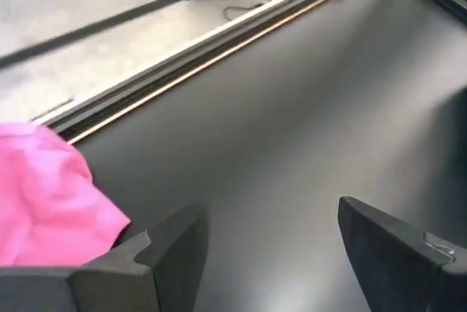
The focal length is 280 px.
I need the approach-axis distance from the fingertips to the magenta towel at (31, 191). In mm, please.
98 mm

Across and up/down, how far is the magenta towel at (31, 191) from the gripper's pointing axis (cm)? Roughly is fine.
left: 18 cm / down: 4 cm

